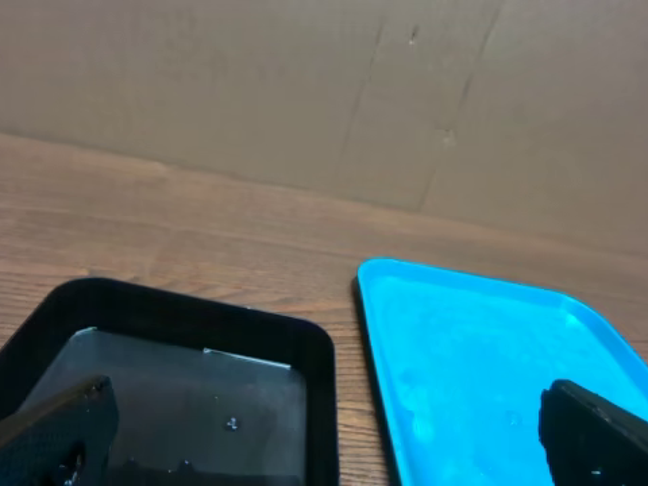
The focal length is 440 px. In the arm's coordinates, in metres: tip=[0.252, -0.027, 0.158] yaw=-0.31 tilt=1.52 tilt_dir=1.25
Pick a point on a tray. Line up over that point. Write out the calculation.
Tray: pixel (477, 338)
Spot straight below the gripper: below the image
Offset right in the image ≈ 0.199 m
Offset up in the image ≈ 0.266 m
Image right, in the arm's axes = (cos(yaw), sin(yaw)) = (cos(-0.31), sin(-0.31)) = (0.952, -0.305)
Image up, in the arm's axes = (-sin(yaw), cos(yaw)) = (0.305, 0.952)
Move = offset right × image right + offset up × image up = 0.199 × (0.952, -0.305) + 0.266 × (0.305, 0.952) = (0.271, 0.193) m
Goal = tip + move = (0.252, -0.027) + (0.271, 0.193) = (0.523, 0.166) m
Distance to move = √(0.271² + 0.193²) = 0.333 m
Lined up already (within 0.02 m)? 0.333 ≥ 0.02, so no
